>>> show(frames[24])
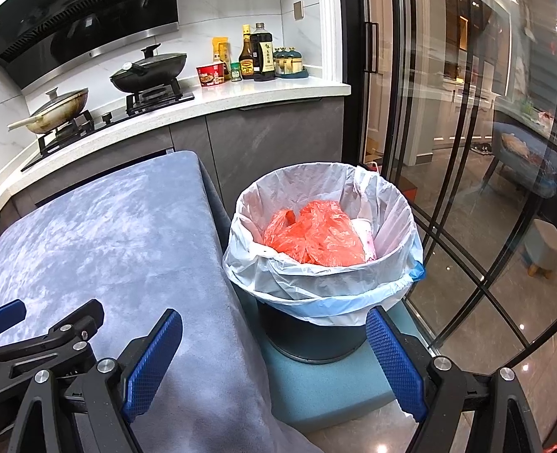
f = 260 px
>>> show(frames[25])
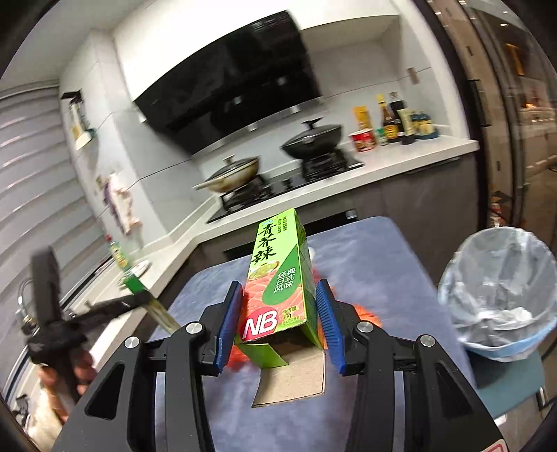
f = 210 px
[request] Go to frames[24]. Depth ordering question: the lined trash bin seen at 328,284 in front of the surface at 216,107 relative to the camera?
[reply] yes
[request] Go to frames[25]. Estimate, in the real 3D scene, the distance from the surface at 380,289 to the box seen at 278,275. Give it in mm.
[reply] about 284 mm
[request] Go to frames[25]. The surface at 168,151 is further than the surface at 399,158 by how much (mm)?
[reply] about 369 mm
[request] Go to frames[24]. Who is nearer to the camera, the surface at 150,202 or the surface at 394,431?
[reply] the surface at 150,202
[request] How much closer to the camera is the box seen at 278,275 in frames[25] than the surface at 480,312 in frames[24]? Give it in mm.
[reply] 779 mm
